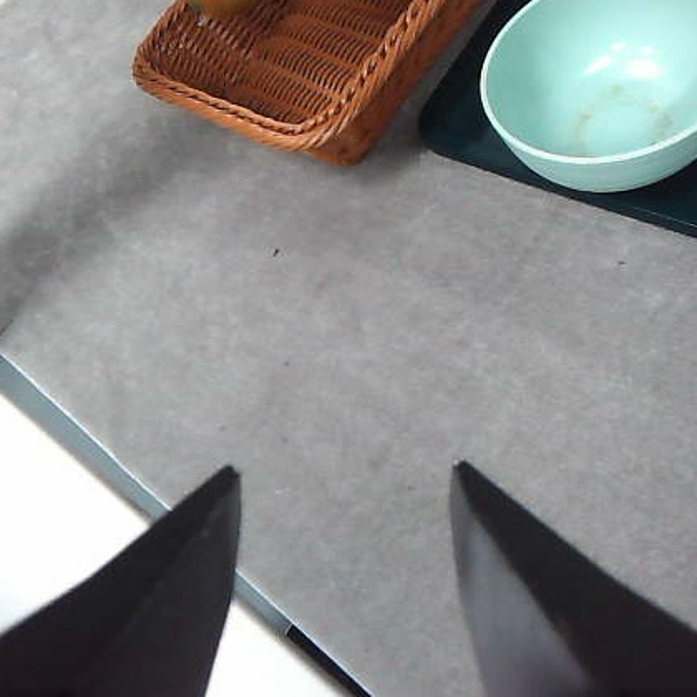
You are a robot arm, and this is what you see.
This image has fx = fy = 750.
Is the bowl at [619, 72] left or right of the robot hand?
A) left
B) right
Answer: B) right
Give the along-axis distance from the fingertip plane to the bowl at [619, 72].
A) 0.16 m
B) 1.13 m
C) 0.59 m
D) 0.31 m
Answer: D) 0.31 m
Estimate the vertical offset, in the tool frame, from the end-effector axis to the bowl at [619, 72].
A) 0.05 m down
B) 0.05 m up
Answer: B) 0.05 m up
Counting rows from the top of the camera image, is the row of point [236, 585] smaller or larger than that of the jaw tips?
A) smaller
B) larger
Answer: B) larger
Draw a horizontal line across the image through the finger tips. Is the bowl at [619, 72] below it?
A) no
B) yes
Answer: A) no
